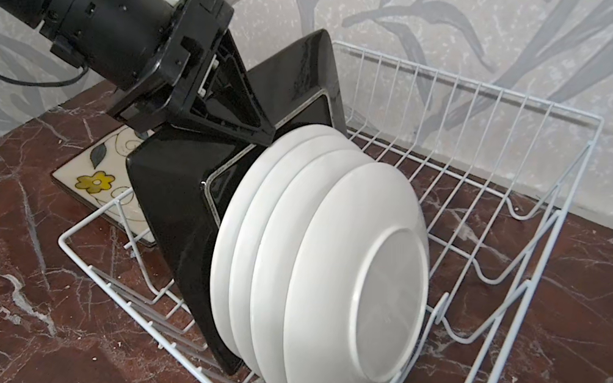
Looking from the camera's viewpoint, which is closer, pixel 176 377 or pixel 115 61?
pixel 115 61

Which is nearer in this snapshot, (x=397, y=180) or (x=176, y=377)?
(x=397, y=180)

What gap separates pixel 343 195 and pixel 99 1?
17.6cm

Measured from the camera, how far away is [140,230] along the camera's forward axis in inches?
18.41

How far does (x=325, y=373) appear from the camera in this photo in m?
0.258

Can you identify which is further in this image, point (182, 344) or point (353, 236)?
point (182, 344)

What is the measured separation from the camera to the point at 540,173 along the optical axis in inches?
23.09

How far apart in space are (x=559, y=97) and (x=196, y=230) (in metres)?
0.466

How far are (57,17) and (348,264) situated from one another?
0.215 meters

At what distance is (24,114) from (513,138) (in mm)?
807

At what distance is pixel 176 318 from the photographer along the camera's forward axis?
41.7cm

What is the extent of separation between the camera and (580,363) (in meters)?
0.411

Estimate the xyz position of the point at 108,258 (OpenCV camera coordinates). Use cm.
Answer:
(-23.9, 7.7, 46.8)

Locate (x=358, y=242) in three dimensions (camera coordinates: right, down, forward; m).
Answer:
(0.032, 0.032, 0.273)

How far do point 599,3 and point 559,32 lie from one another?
4.0cm

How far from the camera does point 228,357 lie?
326mm

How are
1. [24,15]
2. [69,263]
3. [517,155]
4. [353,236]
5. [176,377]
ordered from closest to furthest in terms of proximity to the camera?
[24,15], [353,236], [176,377], [69,263], [517,155]

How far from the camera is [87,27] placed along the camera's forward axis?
21.4 centimetres

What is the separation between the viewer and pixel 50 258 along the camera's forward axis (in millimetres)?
464

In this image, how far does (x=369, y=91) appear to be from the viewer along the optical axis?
0.661m

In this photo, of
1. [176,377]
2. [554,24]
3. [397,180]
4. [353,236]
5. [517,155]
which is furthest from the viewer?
[517,155]

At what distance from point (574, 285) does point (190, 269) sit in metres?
0.408

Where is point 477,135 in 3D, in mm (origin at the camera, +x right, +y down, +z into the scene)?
(229, -70, 605)
